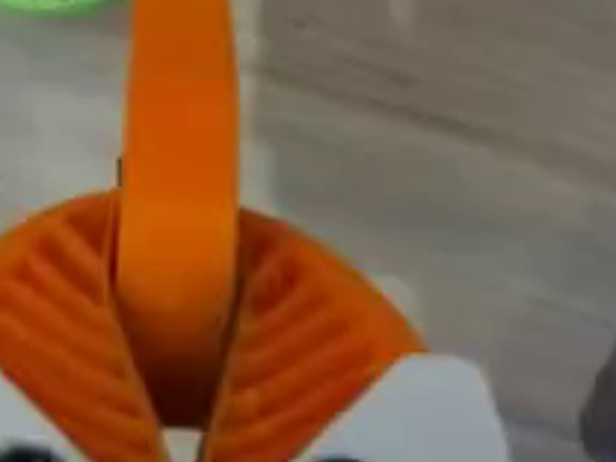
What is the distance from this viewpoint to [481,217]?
1.261 ft

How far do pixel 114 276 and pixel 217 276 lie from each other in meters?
0.016

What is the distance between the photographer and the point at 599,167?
378 mm

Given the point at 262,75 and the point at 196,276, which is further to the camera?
the point at 262,75

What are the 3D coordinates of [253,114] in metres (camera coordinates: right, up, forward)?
(-0.019, 0.041, 0.374)

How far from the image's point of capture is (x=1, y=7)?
362mm

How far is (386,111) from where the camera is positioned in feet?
1.225

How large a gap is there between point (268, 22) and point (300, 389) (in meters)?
0.235

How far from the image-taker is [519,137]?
37.6 centimetres

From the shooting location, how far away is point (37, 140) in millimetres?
378

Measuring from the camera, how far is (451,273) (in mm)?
391

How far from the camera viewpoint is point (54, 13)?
0.363 metres

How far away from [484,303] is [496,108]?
0.230ft

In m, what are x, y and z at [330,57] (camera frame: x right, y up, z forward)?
(0.007, 0.059, 0.368)

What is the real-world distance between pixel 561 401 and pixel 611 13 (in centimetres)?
13.8

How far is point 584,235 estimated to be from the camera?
0.386 m

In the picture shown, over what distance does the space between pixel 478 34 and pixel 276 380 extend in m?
0.240

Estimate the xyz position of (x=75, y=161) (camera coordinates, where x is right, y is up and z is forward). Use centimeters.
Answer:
(-8.3, 2.5, 38.0)

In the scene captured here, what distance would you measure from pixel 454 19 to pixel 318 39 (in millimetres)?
45
